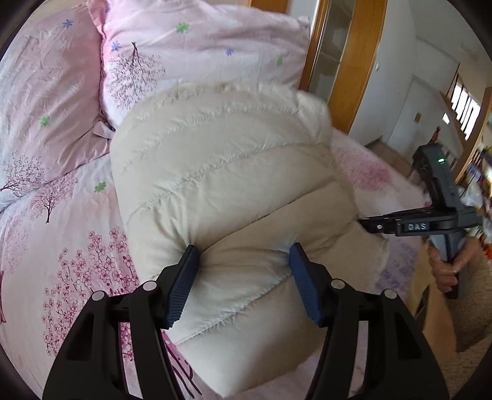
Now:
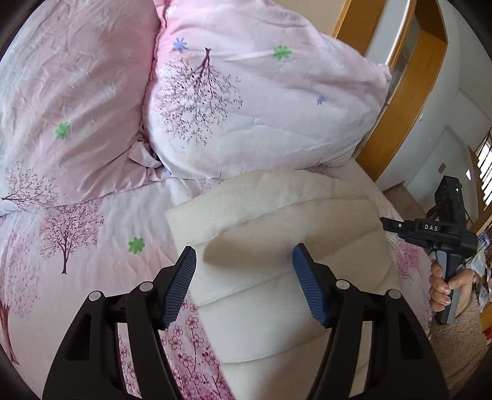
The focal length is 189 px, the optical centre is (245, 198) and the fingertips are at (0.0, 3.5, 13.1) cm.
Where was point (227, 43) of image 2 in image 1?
[144, 34]
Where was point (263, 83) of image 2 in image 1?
[178, 53]
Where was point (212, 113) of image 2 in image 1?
[146, 84]
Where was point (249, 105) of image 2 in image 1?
[171, 70]
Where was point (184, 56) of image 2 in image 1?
[119, 52]
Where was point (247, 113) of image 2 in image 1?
[171, 77]
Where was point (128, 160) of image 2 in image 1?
[93, 135]
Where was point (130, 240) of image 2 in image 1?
[96, 186]
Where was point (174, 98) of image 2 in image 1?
[118, 82]
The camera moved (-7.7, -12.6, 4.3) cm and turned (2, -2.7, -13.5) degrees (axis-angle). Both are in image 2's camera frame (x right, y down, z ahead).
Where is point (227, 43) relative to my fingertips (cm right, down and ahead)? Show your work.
Same point in image 1: (144, 34)
Lens distortion: too large to triangulate
Depth ≈ 18.0 cm
Right of the camera ≈ -2.3 cm
Down from the camera ≈ -19.8 cm
From the fingertips = (right, down, depth) - fingertips = (-2.3, -19.8, 18.0) - (0.0, 3.5, 13.1) = (-2.3, -23.3, 4.9) cm
Is that point where the fingertips would close? no
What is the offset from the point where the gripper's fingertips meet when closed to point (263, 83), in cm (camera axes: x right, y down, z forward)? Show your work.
Same point in image 1: (178, 53)
Lens distortion: too large to triangulate
Depth ≈ 23.6 cm
Right of the camera ≈ 2.6 cm
Down from the camera ≈ -16.7 cm
From the fingertips = (right, down, depth) - fingertips = (2.6, -16.7, 23.6) - (0.0, 3.5, 13.1) = (2.6, -20.2, 10.5) cm
Is that point where the fingertips would close? no
